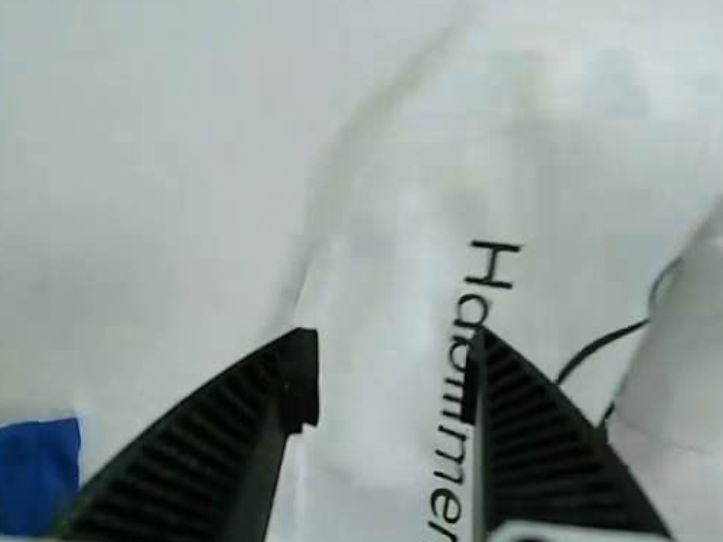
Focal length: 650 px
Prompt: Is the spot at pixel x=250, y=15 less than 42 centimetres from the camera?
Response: yes

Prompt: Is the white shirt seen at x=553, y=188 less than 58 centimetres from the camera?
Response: yes

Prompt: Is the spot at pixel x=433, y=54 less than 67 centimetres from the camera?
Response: yes

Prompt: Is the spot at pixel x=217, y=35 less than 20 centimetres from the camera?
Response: no

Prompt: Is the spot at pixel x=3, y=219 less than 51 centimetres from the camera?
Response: yes

